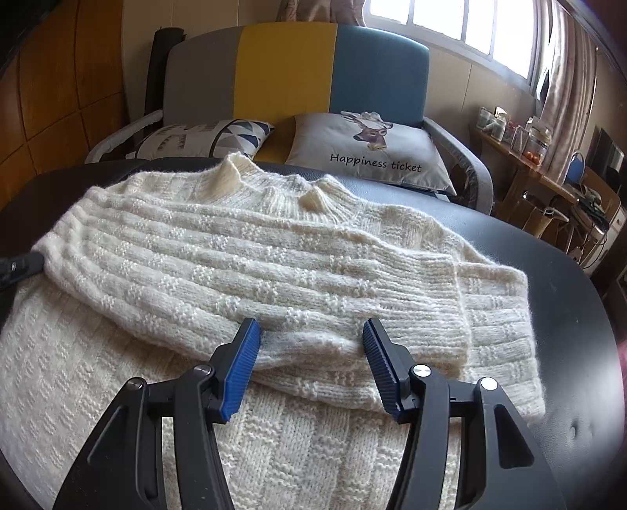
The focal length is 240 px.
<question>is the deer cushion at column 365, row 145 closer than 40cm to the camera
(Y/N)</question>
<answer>N</answer>
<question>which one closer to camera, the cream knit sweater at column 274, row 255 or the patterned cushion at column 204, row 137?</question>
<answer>Going with the cream knit sweater.</answer>
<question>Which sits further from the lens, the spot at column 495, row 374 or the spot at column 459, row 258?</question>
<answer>The spot at column 459, row 258 is more distant.</answer>
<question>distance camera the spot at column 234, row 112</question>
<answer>Close to 79.3cm.</answer>
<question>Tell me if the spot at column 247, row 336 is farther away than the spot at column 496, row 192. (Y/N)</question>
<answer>N</answer>
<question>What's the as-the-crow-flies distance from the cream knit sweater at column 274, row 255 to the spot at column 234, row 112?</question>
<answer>I'd say 91.4cm.</answer>
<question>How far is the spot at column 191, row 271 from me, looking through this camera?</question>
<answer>That's 13.8cm.</answer>
